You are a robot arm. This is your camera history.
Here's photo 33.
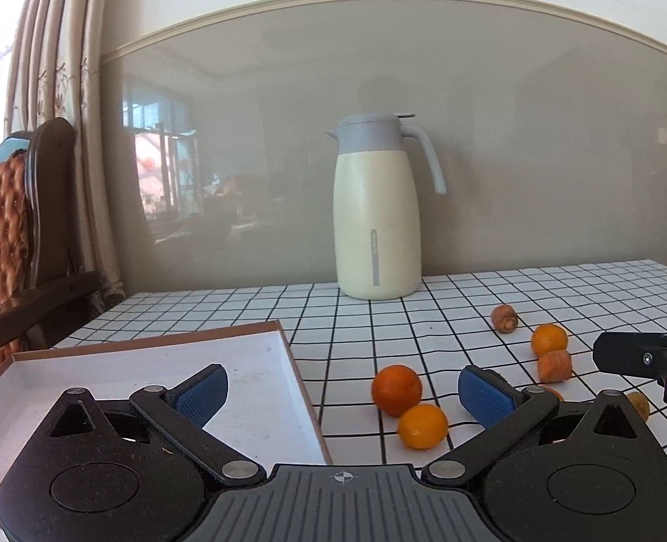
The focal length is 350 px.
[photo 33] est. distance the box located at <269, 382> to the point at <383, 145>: 34.7 cm
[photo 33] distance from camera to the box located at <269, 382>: 31.4 cm
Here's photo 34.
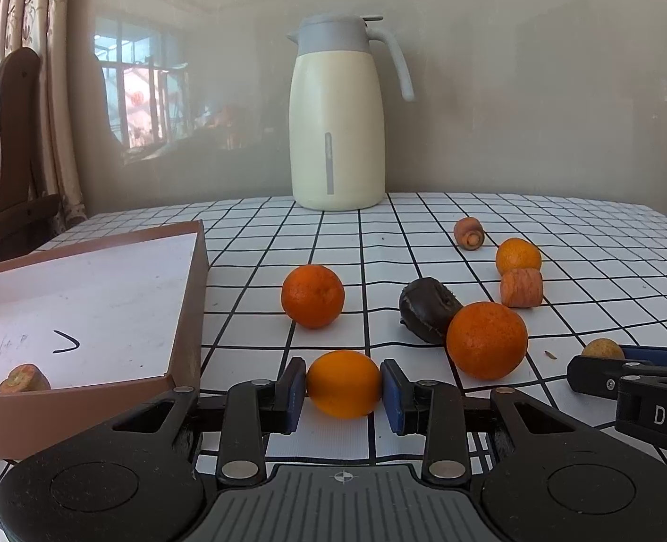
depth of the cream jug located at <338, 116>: 41.4 cm
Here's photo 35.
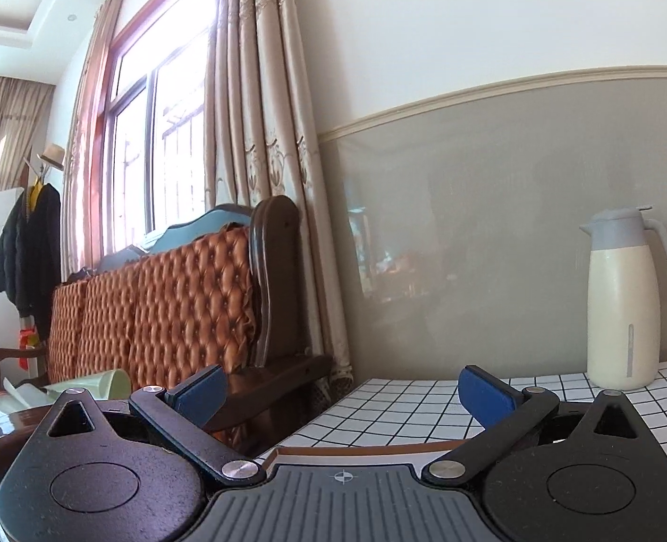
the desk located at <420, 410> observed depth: 50.6 cm
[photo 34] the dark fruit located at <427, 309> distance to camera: 18.9 cm
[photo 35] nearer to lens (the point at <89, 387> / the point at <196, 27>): the point at <89, 387>
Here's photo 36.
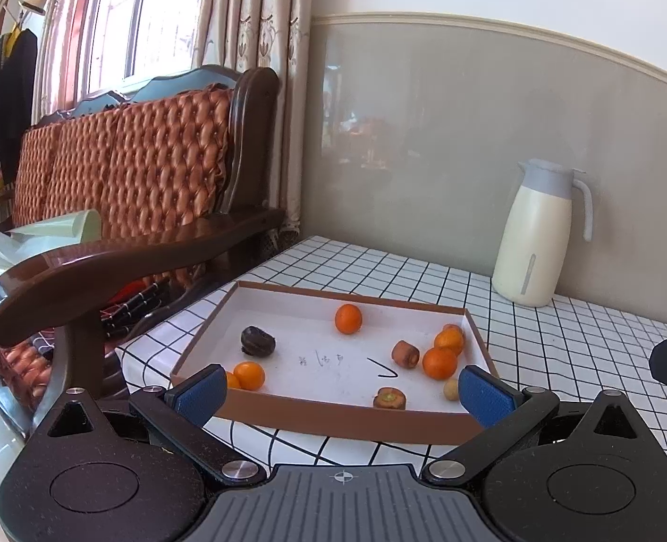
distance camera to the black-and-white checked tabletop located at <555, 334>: 50.7 cm
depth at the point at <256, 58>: 73.9 cm
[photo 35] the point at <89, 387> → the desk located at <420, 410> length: 86.2 cm
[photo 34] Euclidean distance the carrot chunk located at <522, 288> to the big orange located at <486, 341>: 8.9 cm
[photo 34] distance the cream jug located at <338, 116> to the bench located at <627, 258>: 38.8 cm
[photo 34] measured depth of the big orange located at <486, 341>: 15.3 cm
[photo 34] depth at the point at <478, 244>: 32.3 cm
